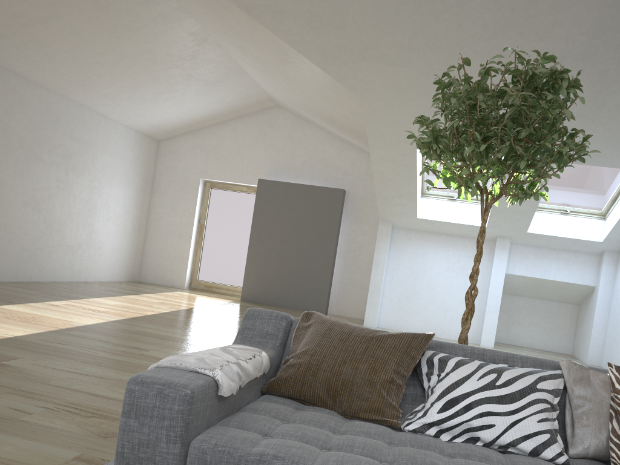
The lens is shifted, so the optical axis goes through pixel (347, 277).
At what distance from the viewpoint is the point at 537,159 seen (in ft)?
8.33

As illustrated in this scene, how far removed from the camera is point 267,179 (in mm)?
10056

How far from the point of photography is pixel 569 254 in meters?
8.23

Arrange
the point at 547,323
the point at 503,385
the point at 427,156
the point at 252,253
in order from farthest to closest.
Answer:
the point at 252,253, the point at 547,323, the point at 427,156, the point at 503,385

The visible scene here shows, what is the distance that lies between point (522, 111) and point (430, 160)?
480 millimetres

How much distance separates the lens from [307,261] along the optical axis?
9.57 m

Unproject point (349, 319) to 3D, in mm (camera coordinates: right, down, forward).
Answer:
(32, 735, 9338)

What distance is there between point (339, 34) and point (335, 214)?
177 inches

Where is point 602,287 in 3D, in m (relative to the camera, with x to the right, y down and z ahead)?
(3.80, 0.16, 7.99)

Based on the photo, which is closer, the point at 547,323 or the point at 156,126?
the point at 547,323

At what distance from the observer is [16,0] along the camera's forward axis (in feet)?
18.7

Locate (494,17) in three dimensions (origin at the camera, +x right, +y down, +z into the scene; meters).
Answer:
(1.27, -2.22, 4.61)

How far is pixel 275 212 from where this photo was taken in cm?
969

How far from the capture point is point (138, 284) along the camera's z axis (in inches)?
392

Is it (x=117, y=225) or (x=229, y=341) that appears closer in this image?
(x=229, y=341)

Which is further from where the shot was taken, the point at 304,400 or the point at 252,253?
the point at 252,253

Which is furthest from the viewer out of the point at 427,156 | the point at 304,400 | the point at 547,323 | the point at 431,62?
the point at 547,323

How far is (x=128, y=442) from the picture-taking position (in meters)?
1.47

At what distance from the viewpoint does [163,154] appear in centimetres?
1047

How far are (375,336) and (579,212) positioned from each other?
22.3 ft

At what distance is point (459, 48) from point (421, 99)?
2.74 feet

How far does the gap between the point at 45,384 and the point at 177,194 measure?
7833 millimetres

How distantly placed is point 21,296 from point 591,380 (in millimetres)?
6404
